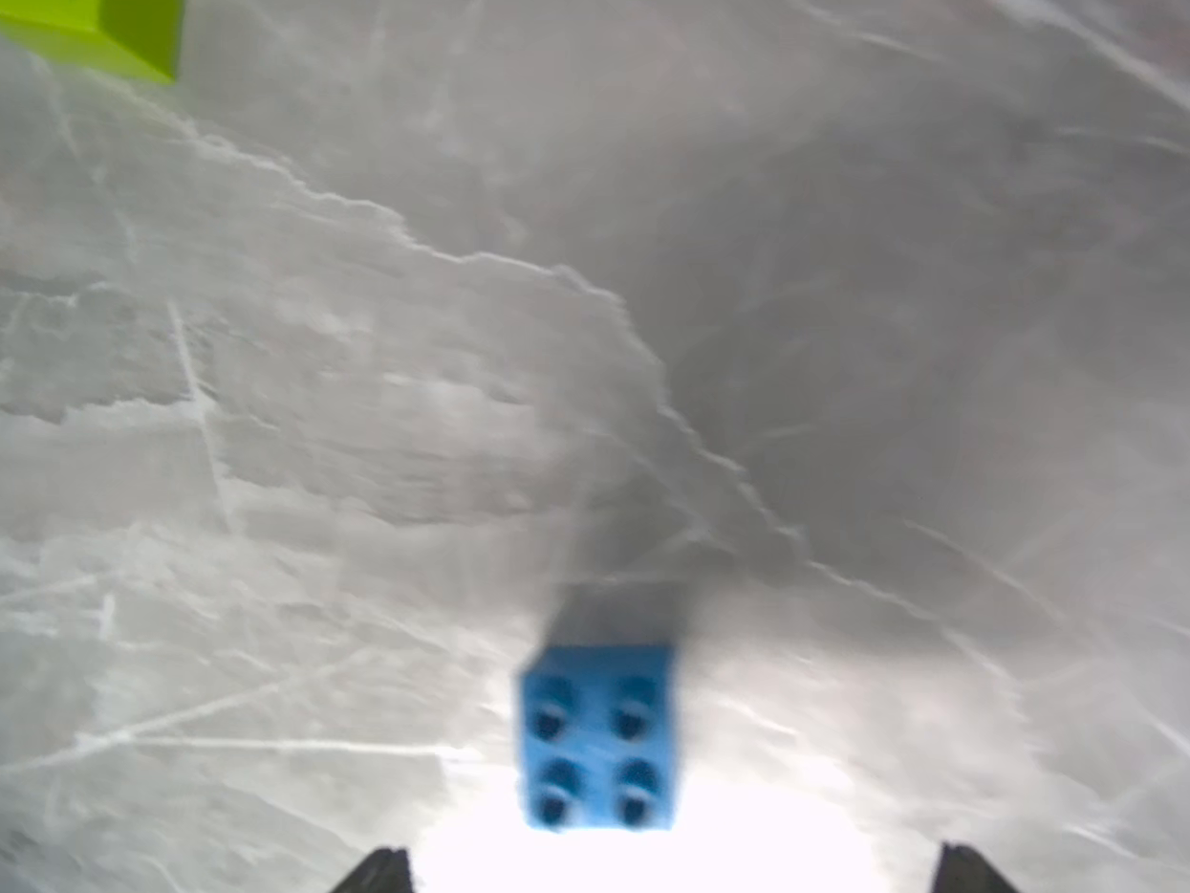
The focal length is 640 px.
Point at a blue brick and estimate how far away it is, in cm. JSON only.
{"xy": [597, 721], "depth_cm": 12.6}
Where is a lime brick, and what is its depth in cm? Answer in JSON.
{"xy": [94, 12], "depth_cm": 12.2}
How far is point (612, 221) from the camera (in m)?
0.138
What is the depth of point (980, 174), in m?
0.133
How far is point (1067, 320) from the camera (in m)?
0.134
